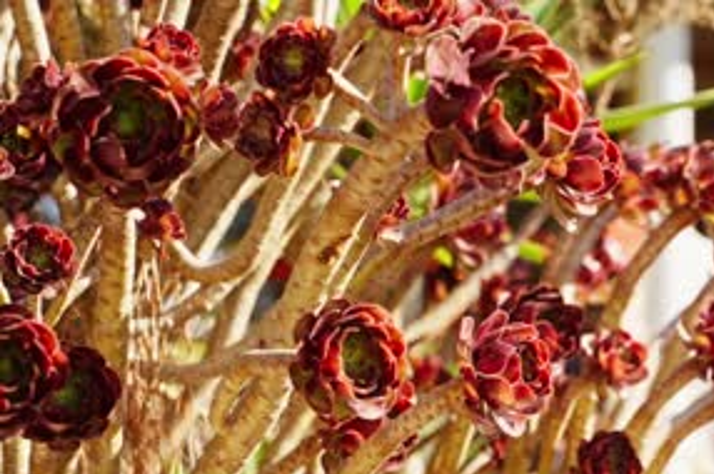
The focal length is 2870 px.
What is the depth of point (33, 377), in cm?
202.7
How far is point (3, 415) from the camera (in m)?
2.005
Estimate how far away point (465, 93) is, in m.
1.938
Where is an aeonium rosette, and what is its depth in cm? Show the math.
Position in the image: (500, 98)
Opposite edges: (473, 173), (528, 21)
Size in the image = √((528 − 473)² + (173 − 21)²) = 162 px
Real size ≈ 11.0 cm
Distance from the camera = focal length × real size ÷ size in the image = 2870 × 11.0 ÷ 162 = 194.9 cm
